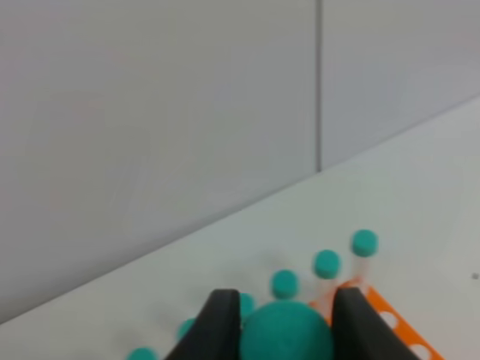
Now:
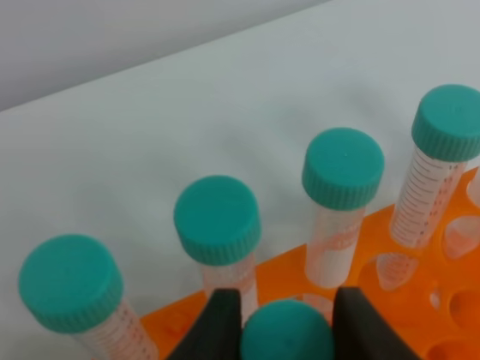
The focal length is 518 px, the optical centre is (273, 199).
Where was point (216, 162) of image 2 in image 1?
hidden
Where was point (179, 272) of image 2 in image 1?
out of view
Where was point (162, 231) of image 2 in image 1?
out of view
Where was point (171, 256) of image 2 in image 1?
out of view
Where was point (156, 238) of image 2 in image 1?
out of view
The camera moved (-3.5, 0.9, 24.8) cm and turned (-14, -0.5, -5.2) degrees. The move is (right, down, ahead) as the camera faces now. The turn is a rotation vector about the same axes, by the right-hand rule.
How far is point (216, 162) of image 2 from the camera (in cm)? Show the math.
Match in image 1: hidden, so can't triangulate
Depth ≈ 29.6 cm
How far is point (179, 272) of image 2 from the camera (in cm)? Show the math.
Match in image 1: out of view, so can't triangulate
Depth ≈ 25.3 cm
